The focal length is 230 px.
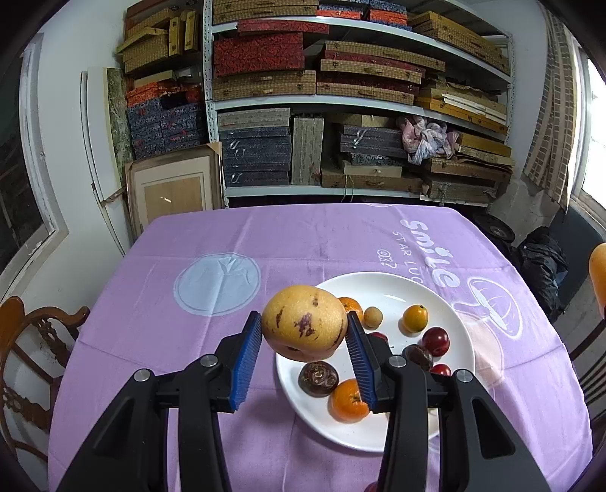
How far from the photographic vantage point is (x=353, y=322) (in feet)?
0.346

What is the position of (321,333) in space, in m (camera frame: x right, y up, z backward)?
(0.007, -0.033, -0.098)

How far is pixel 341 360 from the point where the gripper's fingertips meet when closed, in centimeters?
17.4

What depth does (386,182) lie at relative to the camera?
4.077 feet

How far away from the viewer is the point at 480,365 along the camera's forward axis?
23.5 cm

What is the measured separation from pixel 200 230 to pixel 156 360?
0.342m

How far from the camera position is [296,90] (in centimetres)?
93.5

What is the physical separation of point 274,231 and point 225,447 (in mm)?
427

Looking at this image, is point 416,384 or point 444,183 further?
point 444,183

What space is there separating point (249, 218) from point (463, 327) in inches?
19.89

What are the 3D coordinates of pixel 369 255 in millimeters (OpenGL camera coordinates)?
(128, 4, -445)

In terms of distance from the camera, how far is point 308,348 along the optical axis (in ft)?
0.325

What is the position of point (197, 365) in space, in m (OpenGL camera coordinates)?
(-0.039, -0.040, -0.072)

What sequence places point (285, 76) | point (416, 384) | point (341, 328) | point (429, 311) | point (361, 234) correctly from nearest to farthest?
point (416, 384) < point (341, 328) < point (429, 311) < point (361, 234) < point (285, 76)

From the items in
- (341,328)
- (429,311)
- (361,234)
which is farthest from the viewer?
(361,234)

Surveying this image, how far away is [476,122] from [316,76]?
3.169ft

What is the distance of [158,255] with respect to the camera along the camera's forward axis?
44.7 cm

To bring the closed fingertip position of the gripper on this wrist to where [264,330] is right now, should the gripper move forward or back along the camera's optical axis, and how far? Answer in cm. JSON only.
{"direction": "back", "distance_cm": 2.2}

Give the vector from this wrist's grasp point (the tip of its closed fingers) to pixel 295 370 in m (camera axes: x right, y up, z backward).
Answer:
(-0.010, -0.096, -0.117)

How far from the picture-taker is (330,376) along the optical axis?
229mm

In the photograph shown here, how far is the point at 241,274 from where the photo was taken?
40.2 cm

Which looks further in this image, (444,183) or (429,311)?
(444,183)

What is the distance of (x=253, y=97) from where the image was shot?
956 millimetres

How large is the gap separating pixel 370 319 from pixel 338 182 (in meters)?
1.091

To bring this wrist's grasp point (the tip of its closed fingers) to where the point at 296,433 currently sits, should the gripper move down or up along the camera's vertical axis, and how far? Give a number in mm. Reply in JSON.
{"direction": "down", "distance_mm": 158}

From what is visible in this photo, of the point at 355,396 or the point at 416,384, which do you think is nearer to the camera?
the point at 416,384

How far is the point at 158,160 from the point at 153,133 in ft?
0.730
